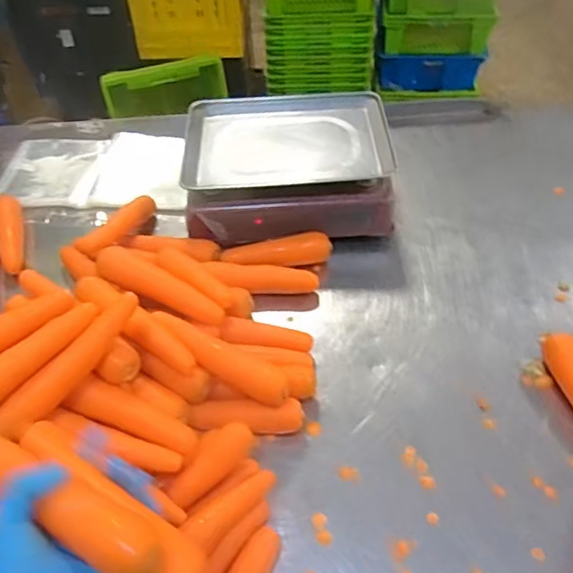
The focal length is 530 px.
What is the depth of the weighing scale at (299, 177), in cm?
91.1
